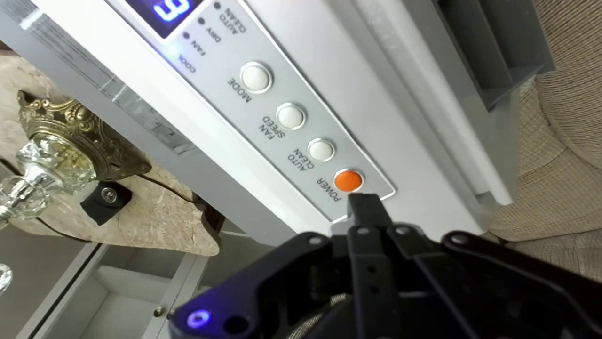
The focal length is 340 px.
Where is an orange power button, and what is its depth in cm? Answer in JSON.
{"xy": [348, 181], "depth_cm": 19.8}
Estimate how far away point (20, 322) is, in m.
1.208
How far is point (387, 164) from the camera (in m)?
0.191
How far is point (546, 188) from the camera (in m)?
0.658
